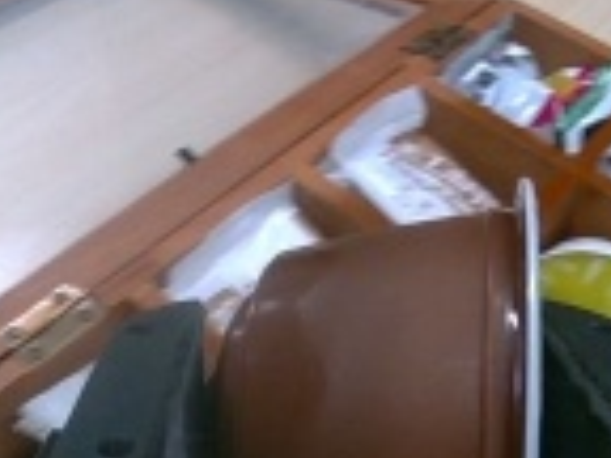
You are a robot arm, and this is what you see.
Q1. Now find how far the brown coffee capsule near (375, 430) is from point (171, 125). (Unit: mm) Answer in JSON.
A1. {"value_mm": 272}

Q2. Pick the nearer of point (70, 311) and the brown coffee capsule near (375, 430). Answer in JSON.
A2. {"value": "brown coffee capsule near (375, 430)"}

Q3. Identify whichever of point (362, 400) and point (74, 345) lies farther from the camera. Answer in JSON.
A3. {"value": "point (74, 345)"}

